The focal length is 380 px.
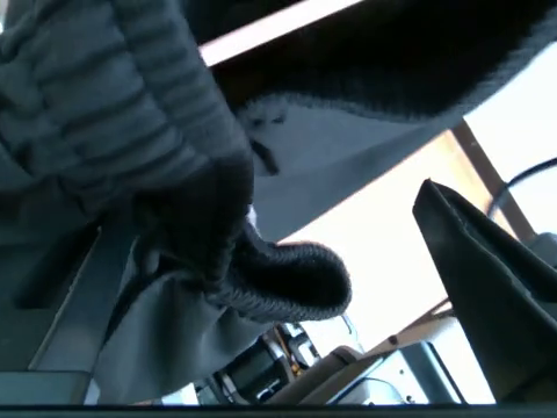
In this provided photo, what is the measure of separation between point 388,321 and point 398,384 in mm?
980

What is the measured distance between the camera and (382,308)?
1.395m

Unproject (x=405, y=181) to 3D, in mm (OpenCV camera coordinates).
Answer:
(495, -107, 1524)

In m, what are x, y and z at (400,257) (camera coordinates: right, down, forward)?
(0.457, 0.181, 1.457)

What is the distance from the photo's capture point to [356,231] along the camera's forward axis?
1418mm

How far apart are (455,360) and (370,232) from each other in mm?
986

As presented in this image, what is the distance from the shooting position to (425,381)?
18.47 inches

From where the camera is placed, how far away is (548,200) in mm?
1460

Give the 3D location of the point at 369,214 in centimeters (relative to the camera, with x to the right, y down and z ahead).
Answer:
(33.8, 2.0, 144.7)

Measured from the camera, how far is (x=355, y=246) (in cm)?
140.5

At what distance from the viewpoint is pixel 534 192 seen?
1487mm

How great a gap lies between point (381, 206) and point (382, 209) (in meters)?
0.014

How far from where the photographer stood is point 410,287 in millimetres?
1446

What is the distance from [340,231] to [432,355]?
3.077 ft

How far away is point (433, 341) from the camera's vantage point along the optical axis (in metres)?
0.464

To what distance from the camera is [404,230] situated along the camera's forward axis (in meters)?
1.483
